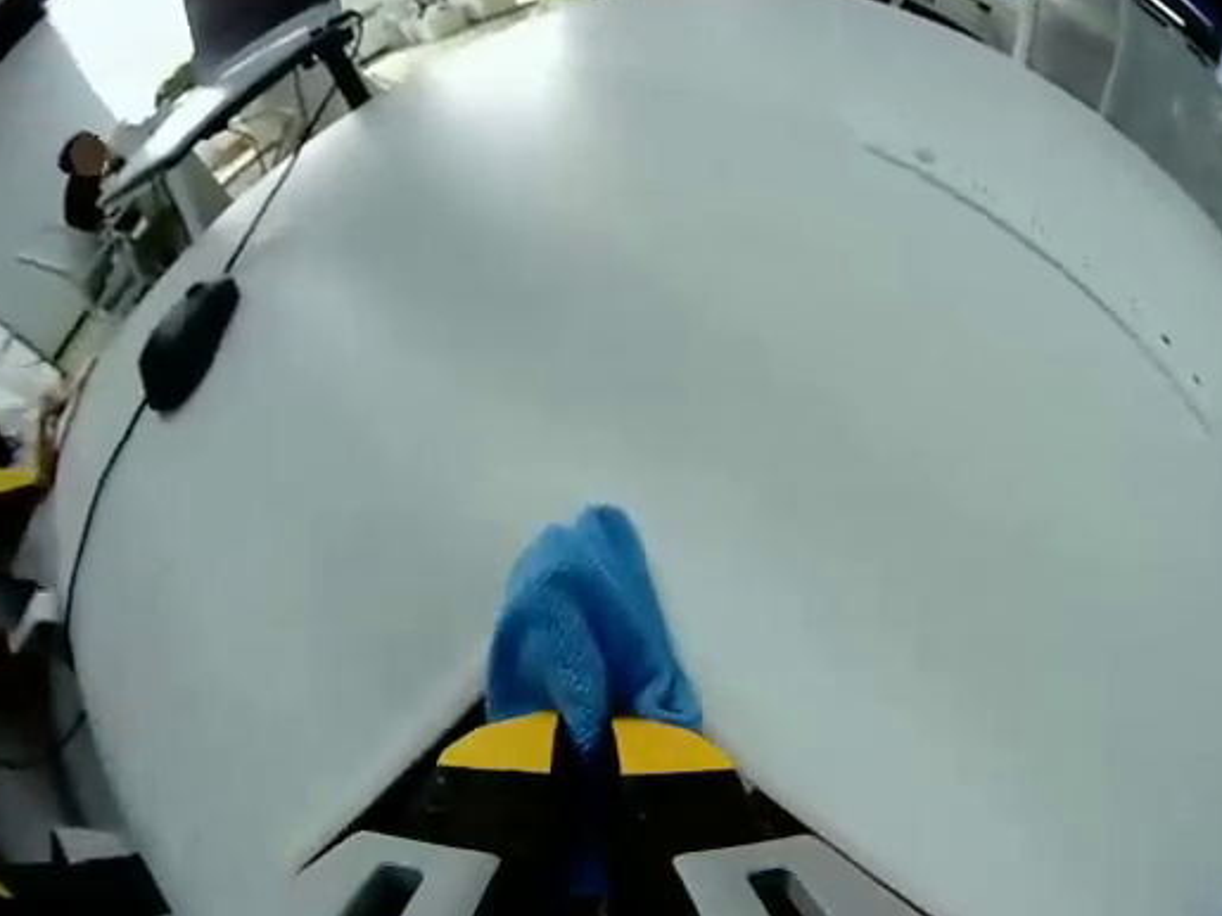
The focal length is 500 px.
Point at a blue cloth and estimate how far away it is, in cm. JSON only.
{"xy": [582, 649], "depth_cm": 11.6}
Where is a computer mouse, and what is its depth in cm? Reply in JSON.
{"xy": [176, 361], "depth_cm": 23.3}
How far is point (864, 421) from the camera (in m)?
0.149
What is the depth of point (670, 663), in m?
0.122
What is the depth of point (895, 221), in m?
0.178
